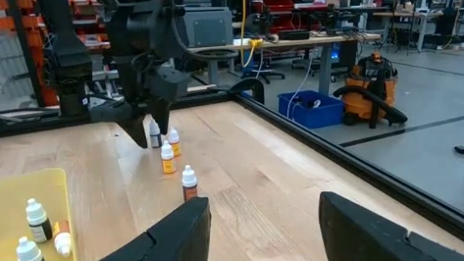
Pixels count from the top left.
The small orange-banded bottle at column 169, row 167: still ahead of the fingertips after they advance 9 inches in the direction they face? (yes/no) Yes
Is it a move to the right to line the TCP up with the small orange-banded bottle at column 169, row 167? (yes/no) No
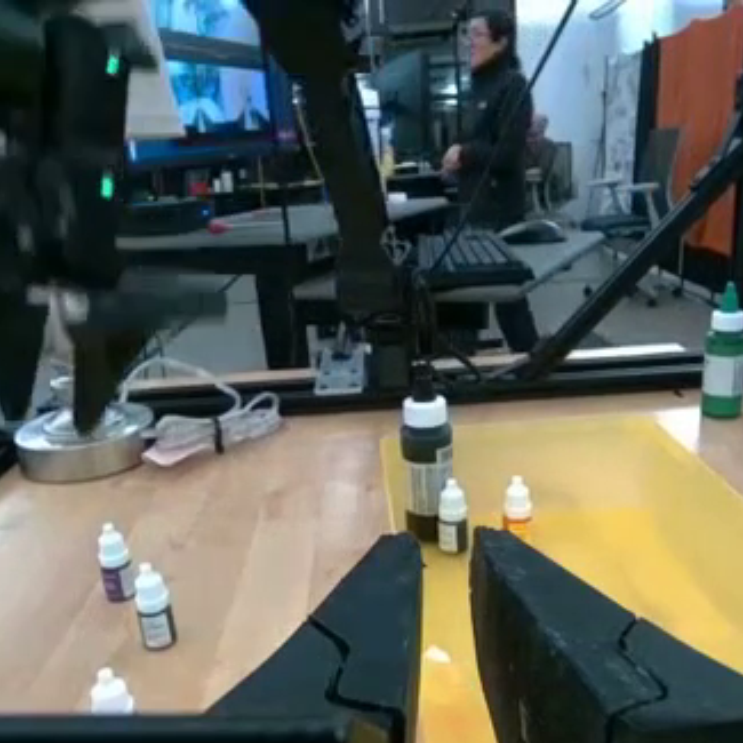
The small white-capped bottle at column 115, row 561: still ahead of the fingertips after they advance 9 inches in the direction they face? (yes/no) Yes
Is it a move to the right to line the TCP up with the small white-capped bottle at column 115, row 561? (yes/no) No
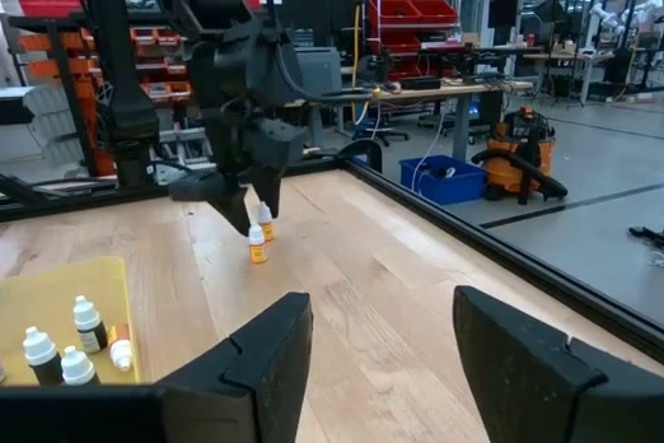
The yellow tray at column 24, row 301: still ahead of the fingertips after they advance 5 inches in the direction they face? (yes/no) Yes
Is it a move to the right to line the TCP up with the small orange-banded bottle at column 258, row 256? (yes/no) No
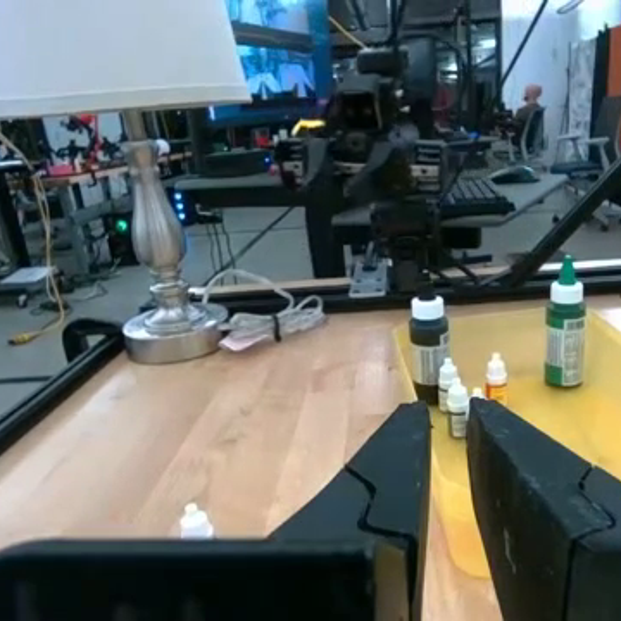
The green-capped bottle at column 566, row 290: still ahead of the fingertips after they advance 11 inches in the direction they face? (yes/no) Yes
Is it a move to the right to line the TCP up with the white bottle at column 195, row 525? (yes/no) No
